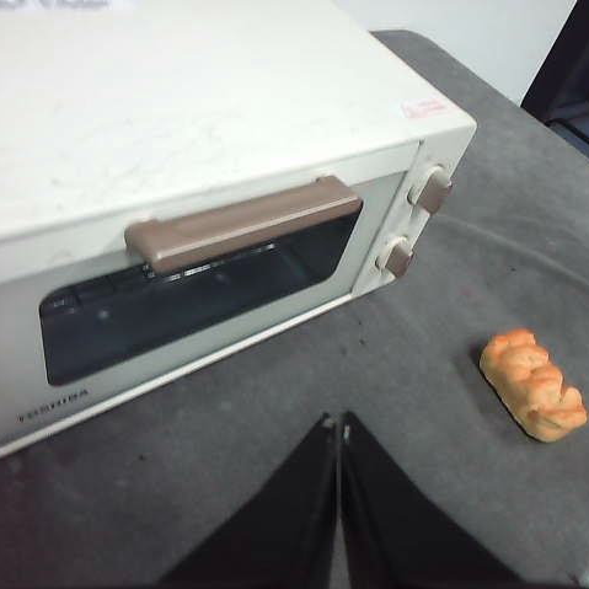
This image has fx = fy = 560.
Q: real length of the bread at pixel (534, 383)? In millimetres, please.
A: It measures roughly 106 mm.
